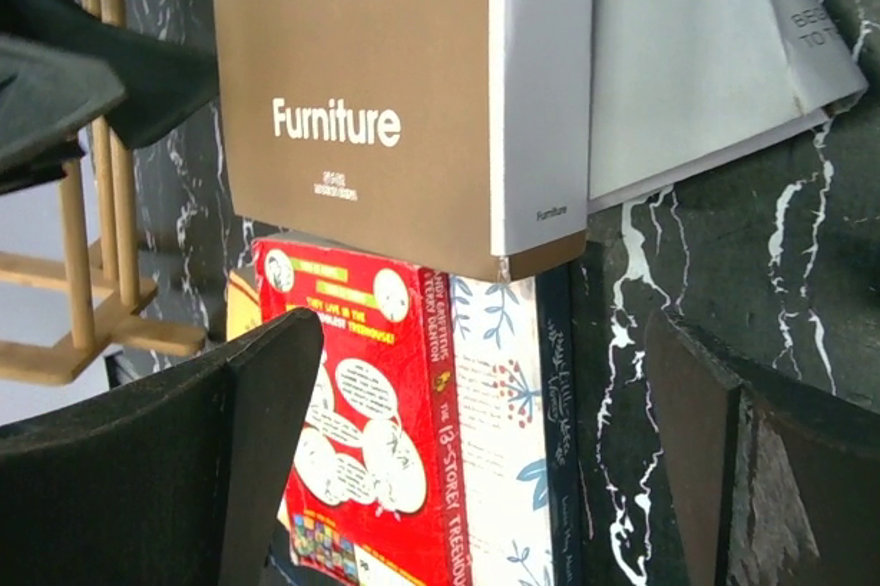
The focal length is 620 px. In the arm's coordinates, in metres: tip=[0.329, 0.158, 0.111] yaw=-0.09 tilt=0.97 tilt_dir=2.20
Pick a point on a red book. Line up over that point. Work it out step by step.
Red book: pixel (377, 529)
Going straight down, the gripper lands at: (678, 256)
Offset right in the picture ≈ -0.137 m
Offset up in the picture ≈ -0.156 m
Picture right, in the arm's axes = (cos(yaw), sin(yaw)) = (cos(-0.09), sin(-0.09)) = (0.996, -0.090)
Picture up, in the arm's axes = (-sin(yaw), cos(yaw)) = (0.090, 0.996)
Move = offset right × picture right + offset up × picture up = -0.137 × (0.996, -0.090) + (-0.156) × (0.090, 0.996) = (-0.150, -0.143) m
Target = tip + move = (0.329, 0.158) + (-0.150, -0.143) = (0.179, 0.015) m
Length of the move = √((-0.150)² + (-0.143)²) = 0.207 m
Already lined up (within 0.02 m)? 0.207 ≥ 0.02, so no
